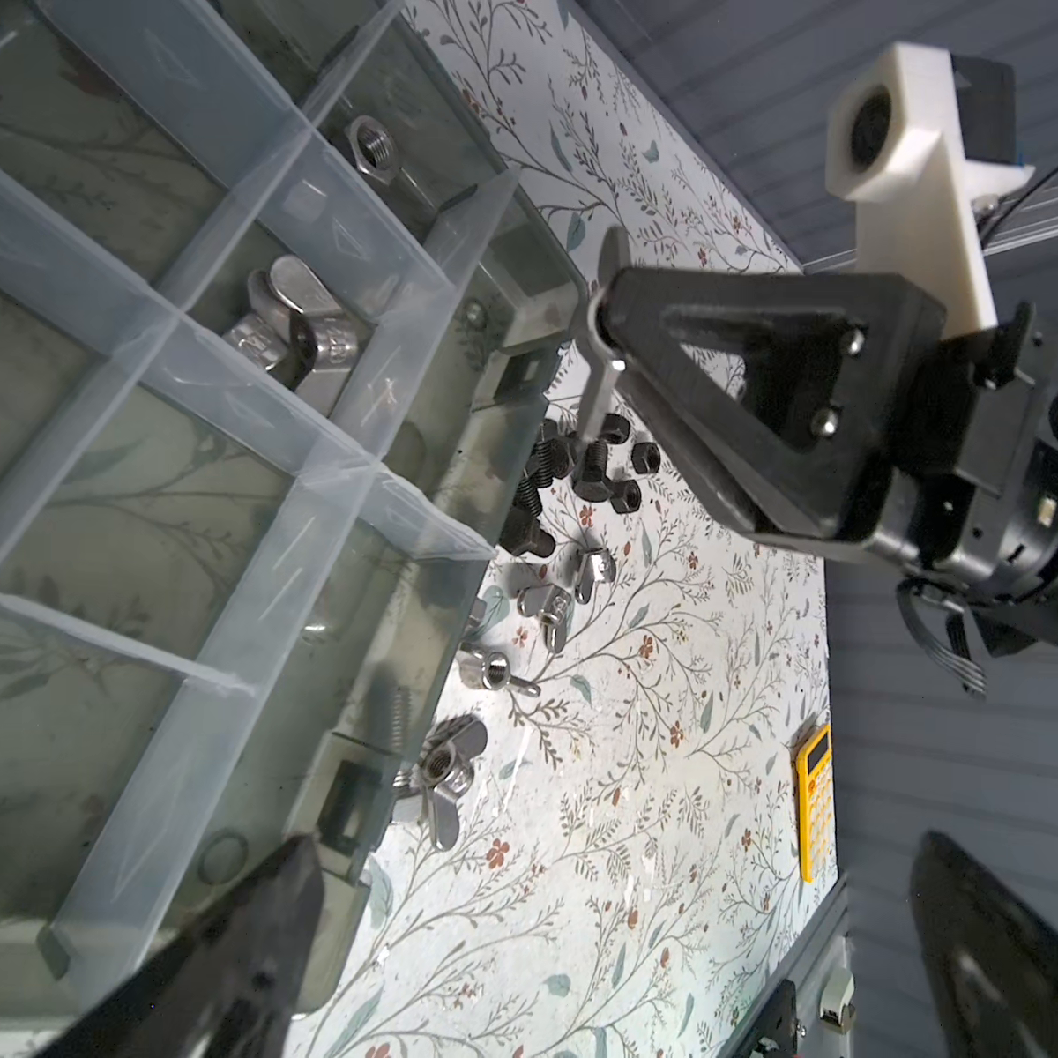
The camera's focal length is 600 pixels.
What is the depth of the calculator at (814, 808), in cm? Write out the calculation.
Physical span ≈ 15.2 cm
Edge pixels: (812, 733), (817, 871)
Apparent span = sqrt((817 - 812)^2 + (871 - 733)^2) = 138 px
Depth = focal length * physical span / apparent span = 600 * 15.2 / 138 = 66.1 cm
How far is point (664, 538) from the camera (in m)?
0.449
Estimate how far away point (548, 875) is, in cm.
33.3
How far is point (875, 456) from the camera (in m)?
0.153
